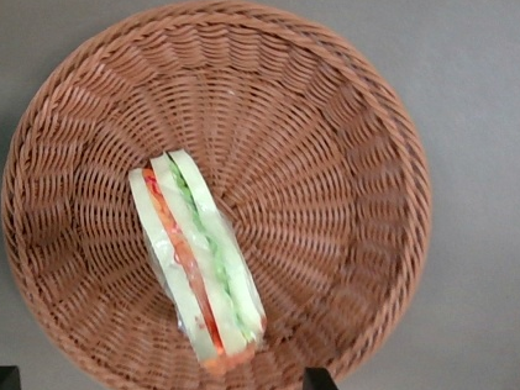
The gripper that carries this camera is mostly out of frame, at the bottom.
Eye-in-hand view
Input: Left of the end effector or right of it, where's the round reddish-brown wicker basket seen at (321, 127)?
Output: Right
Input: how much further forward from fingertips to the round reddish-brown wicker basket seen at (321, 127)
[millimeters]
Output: ~201 mm
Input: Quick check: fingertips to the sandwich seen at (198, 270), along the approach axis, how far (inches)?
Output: ~5.2 in
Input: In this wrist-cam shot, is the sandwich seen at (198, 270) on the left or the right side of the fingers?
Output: Right
